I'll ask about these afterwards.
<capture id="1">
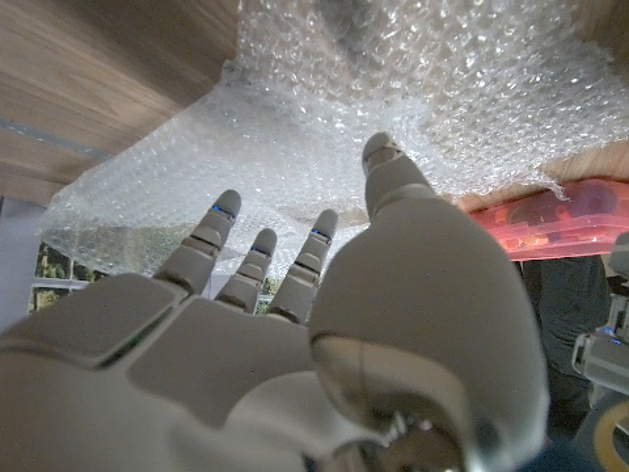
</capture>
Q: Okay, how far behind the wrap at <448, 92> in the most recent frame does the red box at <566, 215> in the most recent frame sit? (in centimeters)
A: The red box at <566, 215> in the most recent frame sits 12.5 cm further back.
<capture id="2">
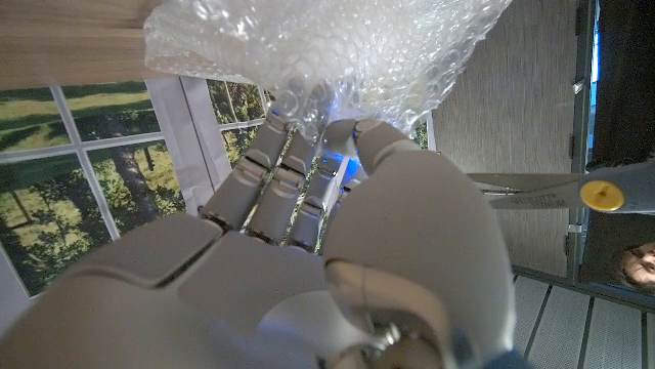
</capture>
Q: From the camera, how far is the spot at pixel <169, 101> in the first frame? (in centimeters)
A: The spot at pixel <169, 101> in the first frame sits about 17.8 cm away.
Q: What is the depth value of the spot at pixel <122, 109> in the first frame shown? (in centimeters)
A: Estimated at 18.8 cm.
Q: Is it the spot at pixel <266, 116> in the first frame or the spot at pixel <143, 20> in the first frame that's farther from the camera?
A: The farther one is the spot at pixel <266, 116> in the first frame.
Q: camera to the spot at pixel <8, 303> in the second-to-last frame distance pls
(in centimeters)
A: It's about 38.5 cm away.
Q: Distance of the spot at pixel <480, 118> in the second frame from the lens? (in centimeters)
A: About 167.0 cm.
